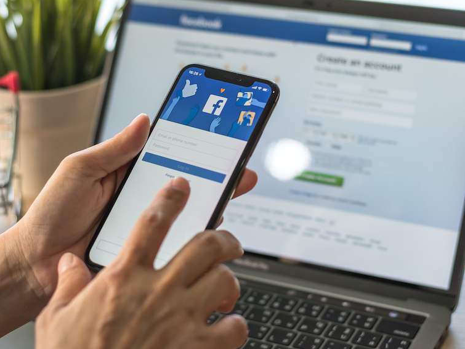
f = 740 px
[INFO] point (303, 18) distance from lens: 52 centimetres
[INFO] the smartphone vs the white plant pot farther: the white plant pot
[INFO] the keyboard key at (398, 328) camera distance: 45 centimetres
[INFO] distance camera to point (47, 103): 58 centimetres
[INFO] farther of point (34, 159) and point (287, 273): point (34, 159)
